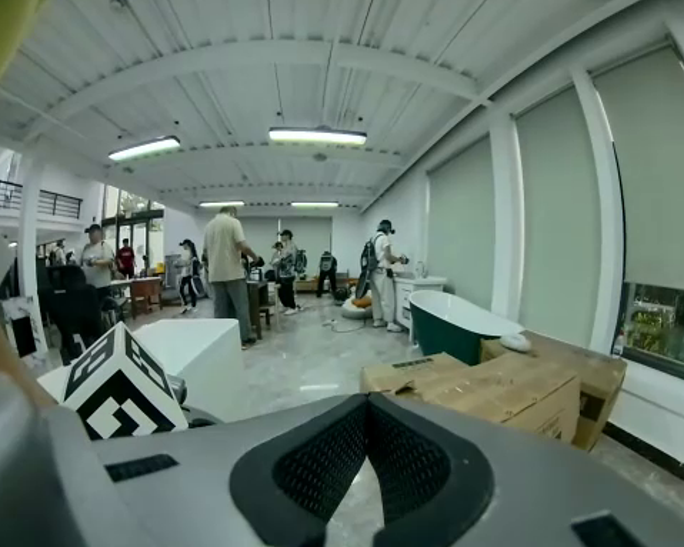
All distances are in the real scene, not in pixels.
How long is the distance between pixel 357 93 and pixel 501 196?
1.875 m

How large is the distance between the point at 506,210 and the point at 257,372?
2.785 m

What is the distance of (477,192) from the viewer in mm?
2134

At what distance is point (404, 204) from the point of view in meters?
3.838

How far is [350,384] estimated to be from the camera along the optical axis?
1.648 meters

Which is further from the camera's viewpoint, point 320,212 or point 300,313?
point 320,212

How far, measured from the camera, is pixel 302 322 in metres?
3.575

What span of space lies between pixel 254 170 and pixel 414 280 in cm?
370.1

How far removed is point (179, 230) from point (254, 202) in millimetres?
2593

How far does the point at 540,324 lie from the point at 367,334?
207.5 cm

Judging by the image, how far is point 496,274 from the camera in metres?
1.744

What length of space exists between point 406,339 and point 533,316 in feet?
5.163

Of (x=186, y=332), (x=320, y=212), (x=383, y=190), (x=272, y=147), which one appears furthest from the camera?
(x=320, y=212)

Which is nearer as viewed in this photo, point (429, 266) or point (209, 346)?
point (209, 346)

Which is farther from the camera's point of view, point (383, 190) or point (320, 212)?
point (320, 212)

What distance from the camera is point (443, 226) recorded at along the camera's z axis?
9.252 feet

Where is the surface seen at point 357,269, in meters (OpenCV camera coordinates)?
(0.387, -0.109, 5.319)

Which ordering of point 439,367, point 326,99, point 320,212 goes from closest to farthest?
point 439,367
point 326,99
point 320,212

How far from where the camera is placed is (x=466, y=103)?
5.745ft

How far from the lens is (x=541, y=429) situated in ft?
1.077

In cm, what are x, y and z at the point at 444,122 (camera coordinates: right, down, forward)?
(120.5, -188.9, 217.2)

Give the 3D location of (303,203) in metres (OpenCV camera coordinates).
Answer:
(-0.917, -1.644, 4.966)

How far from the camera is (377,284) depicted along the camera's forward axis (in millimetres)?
3044
